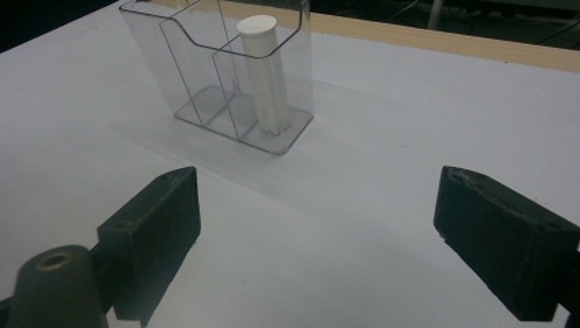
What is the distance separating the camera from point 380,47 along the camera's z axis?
0.332 m

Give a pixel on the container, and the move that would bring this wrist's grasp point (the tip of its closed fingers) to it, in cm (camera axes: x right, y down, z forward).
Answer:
(205, 82), offset (-6.9, -6.5, 10.3)

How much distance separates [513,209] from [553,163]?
192mm

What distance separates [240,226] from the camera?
0.199m

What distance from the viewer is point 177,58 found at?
0.698ft

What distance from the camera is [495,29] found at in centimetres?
150.2

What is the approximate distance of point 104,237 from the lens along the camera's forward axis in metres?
0.061

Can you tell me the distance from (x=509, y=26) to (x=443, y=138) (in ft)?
5.751

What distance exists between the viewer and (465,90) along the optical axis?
0.267 m

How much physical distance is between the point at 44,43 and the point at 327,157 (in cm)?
47.5

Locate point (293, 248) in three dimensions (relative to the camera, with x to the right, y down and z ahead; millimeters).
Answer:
(2, 53, 185)

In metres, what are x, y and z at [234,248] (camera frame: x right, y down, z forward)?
(-0.035, 0.054, 0.189)

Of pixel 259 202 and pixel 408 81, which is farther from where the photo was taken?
pixel 408 81

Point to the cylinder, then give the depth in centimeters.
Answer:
[264,64], 17.7 centimeters

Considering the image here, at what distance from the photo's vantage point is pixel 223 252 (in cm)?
18.8

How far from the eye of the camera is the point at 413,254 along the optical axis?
17.4 centimetres

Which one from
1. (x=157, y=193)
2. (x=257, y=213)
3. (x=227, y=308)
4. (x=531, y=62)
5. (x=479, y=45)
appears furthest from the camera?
(x=479, y=45)

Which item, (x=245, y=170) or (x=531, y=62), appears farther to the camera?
(x=531, y=62)

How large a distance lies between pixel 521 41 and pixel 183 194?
1.838m
